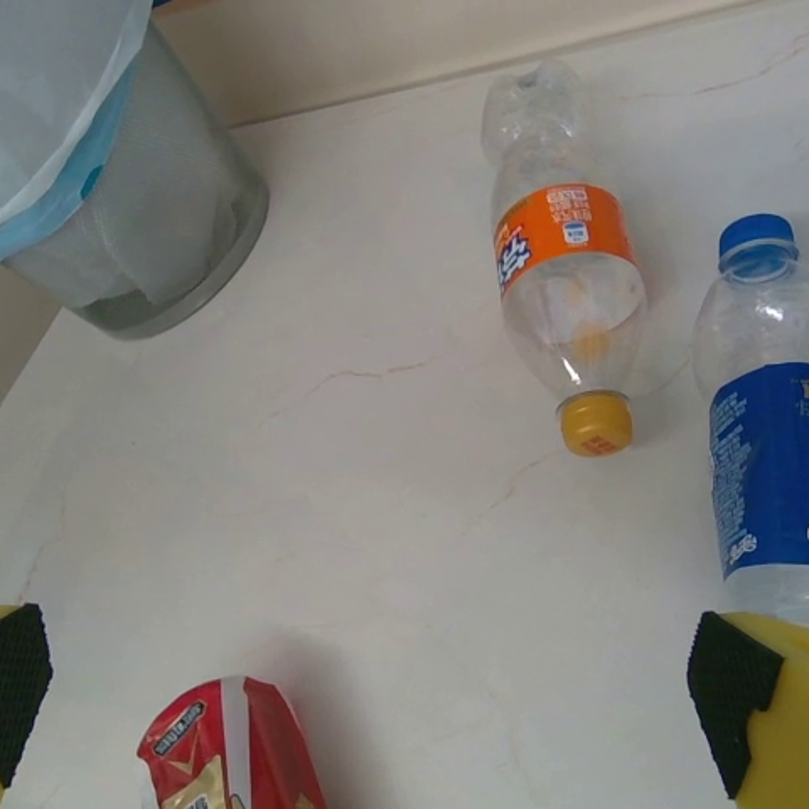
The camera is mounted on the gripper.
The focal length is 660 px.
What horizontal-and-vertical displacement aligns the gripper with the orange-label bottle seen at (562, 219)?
Right 9.5 centimeters, up 0.8 centimeters.
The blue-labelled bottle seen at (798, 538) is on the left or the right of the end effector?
Right.
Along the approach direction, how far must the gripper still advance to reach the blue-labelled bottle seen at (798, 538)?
10.1 centimeters.
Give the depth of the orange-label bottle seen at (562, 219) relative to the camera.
32.2 centimeters.
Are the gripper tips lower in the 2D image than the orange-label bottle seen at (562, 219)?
Yes.
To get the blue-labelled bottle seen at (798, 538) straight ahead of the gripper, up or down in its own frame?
Down.
